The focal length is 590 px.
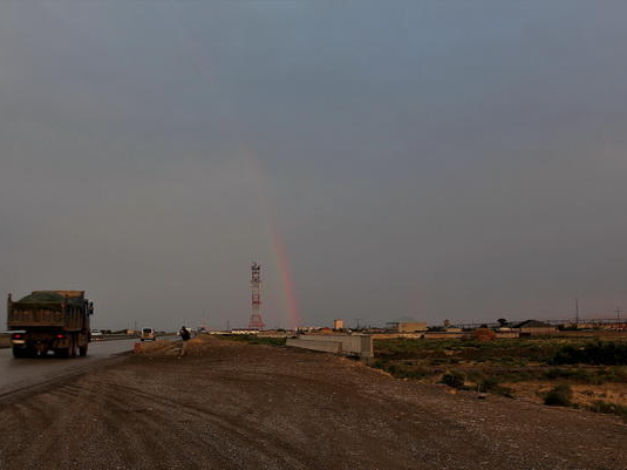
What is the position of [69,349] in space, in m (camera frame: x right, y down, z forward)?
(-14.88, 7.03, 35.19)

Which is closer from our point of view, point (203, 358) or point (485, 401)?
point (485, 401)

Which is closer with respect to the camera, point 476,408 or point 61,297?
point 476,408

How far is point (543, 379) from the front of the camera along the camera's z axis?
1423 inches

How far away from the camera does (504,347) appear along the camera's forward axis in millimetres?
76481

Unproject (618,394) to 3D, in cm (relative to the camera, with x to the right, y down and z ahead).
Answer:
(1439, 757, 2896)

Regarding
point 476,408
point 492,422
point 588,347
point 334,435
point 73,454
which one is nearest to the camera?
point 73,454

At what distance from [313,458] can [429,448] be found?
2.37 metres

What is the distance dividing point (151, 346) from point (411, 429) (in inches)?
1574

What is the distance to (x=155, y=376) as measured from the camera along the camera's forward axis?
22760mm

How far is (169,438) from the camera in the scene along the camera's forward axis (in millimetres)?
9995

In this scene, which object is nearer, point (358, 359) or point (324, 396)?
point (324, 396)

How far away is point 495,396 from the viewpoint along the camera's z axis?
2041 centimetres

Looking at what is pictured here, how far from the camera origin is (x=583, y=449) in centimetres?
1072

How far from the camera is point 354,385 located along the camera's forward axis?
70.0 feet

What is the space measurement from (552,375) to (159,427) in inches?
1271

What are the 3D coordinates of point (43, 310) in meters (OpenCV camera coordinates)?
(-15.40, 4.30, 32.84)

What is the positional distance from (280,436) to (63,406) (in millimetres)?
5980

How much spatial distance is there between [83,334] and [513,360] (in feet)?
121

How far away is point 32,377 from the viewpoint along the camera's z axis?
66.9 feet

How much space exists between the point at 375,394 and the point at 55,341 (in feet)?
74.4

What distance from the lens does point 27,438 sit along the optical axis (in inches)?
377

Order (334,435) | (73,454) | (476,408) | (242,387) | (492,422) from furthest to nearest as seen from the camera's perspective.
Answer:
(242,387) → (476,408) → (492,422) → (334,435) → (73,454)
